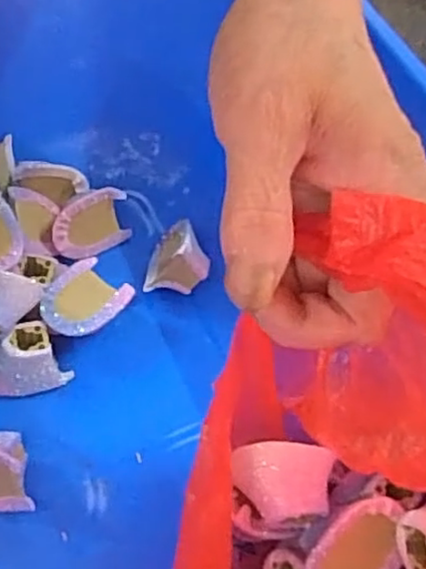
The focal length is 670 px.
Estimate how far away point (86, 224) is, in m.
0.448
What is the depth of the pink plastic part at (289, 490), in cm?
31.8
